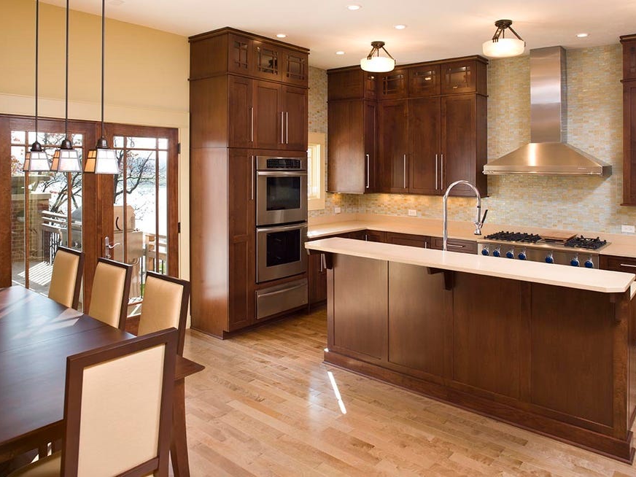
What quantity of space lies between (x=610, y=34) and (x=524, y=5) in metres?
1.27

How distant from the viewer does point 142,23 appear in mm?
4722

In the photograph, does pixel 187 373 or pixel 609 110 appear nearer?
pixel 187 373

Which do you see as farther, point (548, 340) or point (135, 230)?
point (135, 230)

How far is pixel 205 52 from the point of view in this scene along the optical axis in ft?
16.6

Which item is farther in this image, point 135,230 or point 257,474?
point 135,230

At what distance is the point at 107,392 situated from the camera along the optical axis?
1787mm

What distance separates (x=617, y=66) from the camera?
516 cm

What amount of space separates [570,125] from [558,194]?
0.71m

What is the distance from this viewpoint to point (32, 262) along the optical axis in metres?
4.26

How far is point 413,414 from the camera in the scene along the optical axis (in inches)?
136

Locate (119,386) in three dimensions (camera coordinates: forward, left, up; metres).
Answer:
(1.82, 0.66, -0.50)

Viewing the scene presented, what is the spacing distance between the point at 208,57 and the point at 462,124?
110 inches

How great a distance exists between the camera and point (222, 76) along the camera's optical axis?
193 inches

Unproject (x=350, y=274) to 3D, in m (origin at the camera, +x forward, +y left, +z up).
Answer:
(4.18, -0.25, -0.28)

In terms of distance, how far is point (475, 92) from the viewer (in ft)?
19.0

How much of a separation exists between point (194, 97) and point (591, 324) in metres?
3.95

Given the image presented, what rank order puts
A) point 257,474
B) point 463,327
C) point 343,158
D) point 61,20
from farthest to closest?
point 343,158, point 61,20, point 463,327, point 257,474

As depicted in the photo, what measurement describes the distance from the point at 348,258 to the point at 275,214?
143cm

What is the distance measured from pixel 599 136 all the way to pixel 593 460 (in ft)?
11.6

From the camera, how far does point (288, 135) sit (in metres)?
5.47

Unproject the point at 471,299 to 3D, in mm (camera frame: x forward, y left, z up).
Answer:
(3477, -999, -396)

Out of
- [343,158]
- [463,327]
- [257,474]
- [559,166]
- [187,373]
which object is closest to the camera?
[187,373]
